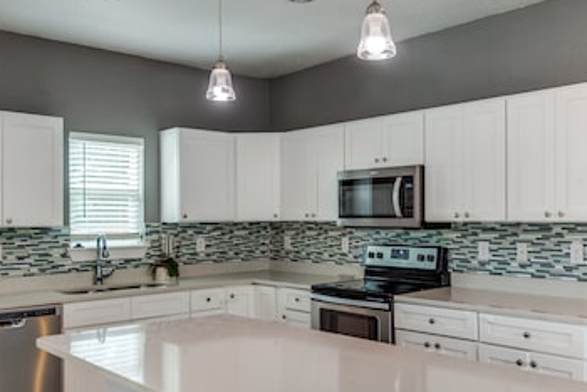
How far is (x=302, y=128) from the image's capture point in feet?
17.9

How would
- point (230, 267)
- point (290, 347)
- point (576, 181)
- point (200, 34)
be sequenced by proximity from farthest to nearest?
point (230, 267), point (200, 34), point (576, 181), point (290, 347)

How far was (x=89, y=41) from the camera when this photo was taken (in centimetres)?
459

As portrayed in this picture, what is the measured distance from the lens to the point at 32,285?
14.3 ft

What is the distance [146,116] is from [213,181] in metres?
0.76

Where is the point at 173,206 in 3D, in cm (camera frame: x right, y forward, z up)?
(-94, 487, -9)

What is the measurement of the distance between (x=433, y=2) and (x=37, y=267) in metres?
3.24

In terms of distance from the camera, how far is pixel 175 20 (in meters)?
4.08

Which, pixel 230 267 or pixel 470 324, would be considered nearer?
pixel 470 324

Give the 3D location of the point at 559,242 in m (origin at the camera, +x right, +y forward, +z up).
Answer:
(1.59, 3.49, -0.28)

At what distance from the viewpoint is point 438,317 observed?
3.43 metres

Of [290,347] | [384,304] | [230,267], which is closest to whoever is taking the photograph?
[290,347]

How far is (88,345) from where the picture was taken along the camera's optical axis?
242cm

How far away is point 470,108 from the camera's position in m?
3.66

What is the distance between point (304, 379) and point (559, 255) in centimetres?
227

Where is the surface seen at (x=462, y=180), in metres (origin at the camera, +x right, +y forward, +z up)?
(1.06, 3.70, 0.10)

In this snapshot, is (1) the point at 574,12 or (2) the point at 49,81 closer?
(1) the point at 574,12

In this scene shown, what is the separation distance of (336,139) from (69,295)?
2.15 metres

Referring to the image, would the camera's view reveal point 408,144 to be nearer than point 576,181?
No

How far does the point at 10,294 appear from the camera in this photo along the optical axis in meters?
4.22

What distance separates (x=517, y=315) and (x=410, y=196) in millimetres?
1133

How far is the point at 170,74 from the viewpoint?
205 inches

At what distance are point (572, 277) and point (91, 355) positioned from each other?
8.69ft
